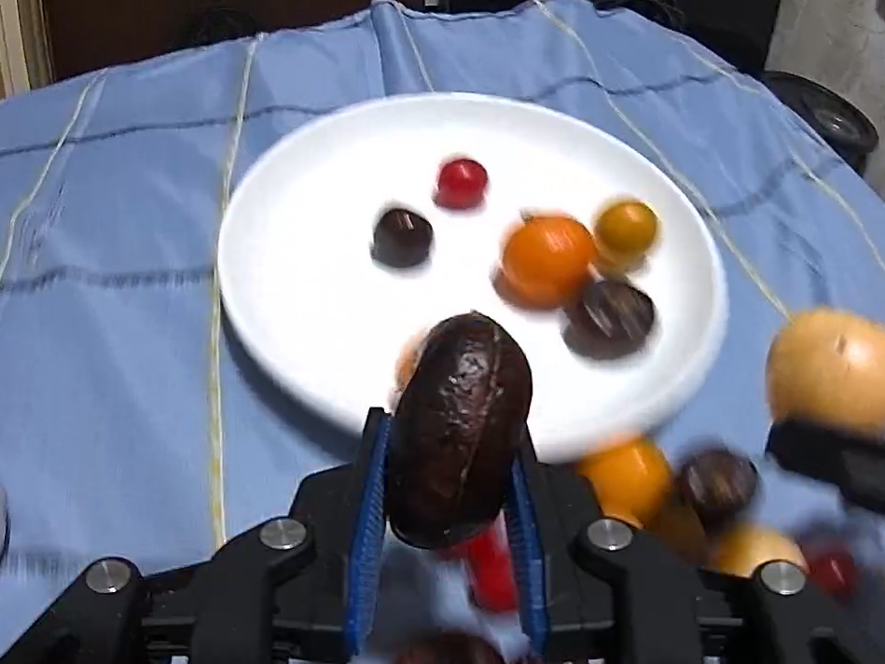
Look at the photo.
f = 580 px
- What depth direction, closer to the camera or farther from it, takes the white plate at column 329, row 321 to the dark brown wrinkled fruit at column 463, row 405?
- closer
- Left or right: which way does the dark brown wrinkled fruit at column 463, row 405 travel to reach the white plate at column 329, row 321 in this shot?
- left
